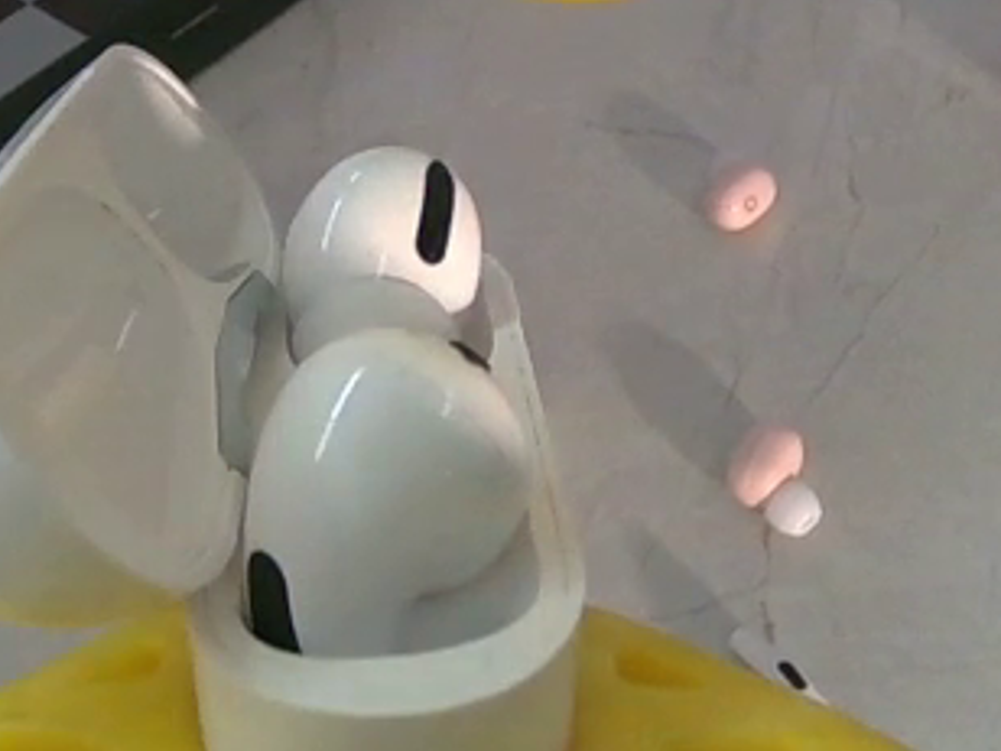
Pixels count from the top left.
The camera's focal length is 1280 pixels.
**Question:** If you walked around to the far side and faced the camera, would the white earbud located at [388, 486] be on your left or right relative to the lid located at [40, 440]?
**Answer:** left

**Question:** From the middle of the image, which direction, right or left, should a sideways sweep go so that it reaches the border having never met the charging case located at [69, 365]?
**Answer:** right

**Question:** Should a person facing the camera turn left to look at the lid located at [40, 440]?
**Answer:** no

